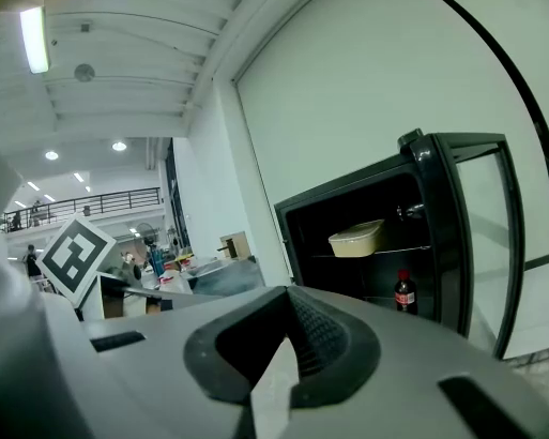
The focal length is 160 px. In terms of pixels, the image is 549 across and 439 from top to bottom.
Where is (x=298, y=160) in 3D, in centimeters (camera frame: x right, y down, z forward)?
(16.3, -41.5, 107.4)

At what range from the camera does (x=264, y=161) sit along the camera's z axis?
1326mm

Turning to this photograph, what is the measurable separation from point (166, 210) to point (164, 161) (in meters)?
1.781

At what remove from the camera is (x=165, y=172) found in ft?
15.760

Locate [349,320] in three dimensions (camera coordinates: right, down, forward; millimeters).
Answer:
(34, 48, 65)

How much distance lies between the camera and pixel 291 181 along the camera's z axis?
1.156 m

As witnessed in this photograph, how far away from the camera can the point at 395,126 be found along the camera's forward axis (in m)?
0.596

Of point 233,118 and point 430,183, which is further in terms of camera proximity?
point 233,118

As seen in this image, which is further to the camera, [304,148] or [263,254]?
[263,254]

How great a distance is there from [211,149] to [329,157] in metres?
1.242

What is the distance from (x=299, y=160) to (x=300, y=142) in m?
0.120

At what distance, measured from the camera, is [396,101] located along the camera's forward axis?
21.62 inches

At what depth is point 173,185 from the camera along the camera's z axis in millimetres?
4107

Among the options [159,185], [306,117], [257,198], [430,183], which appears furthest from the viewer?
[159,185]

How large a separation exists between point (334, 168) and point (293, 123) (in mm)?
463

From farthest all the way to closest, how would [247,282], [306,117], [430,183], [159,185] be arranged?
[159,185] > [247,282] > [306,117] > [430,183]

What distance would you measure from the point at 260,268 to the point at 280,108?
1259 mm

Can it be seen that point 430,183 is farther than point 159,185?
No

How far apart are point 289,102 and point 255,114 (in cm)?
41.8

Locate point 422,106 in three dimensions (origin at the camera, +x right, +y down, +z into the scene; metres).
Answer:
(0.678, -0.513, 0.470)

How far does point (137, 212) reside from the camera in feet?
14.474

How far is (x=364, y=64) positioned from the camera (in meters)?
0.587

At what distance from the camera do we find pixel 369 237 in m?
0.312
